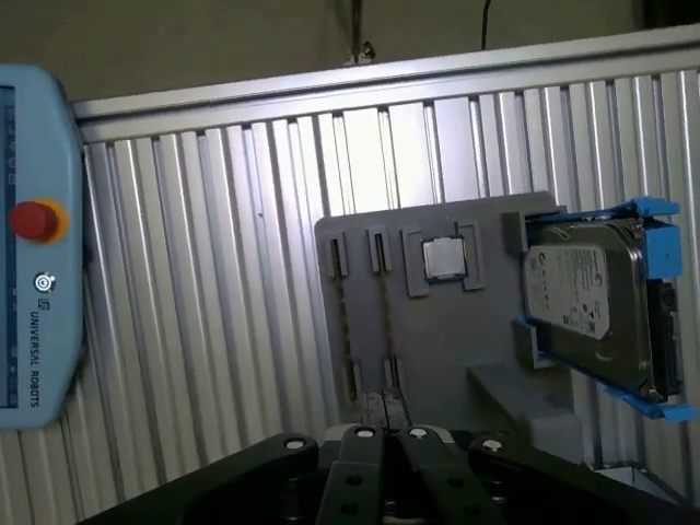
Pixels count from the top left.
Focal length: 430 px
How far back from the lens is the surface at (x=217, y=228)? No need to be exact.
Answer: Measured from the camera, the surface at (x=217, y=228) is 38 cm away.
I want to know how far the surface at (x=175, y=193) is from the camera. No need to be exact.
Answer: The surface at (x=175, y=193) sits 37 cm from the camera.
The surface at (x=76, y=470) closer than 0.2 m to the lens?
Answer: Nope
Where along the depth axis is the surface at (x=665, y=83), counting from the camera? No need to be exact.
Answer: The camera is separated from the surface at (x=665, y=83) by 37 cm.
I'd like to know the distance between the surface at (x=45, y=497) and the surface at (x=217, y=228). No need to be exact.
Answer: A string stretched from the surface at (x=45, y=497) to the surface at (x=217, y=228) would measure 29 cm.
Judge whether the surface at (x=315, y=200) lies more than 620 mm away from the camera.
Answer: Nope
